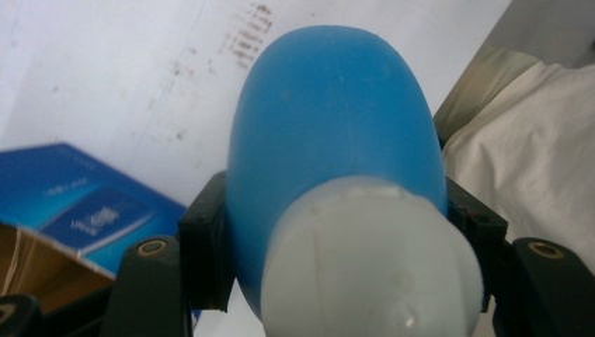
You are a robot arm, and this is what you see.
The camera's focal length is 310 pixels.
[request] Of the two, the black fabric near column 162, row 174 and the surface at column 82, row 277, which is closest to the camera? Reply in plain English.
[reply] I'd need a view that shows the black fabric, and this one doesn't.
